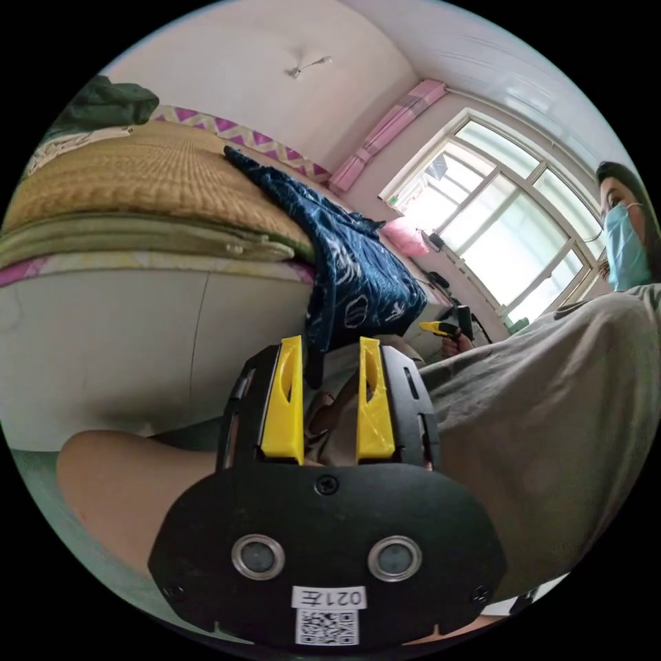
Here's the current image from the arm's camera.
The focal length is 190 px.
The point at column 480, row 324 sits 1.49 metres from the camera.
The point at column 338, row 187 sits 2.15 metres from the camera.
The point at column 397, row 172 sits 1.72 metres from the camera.
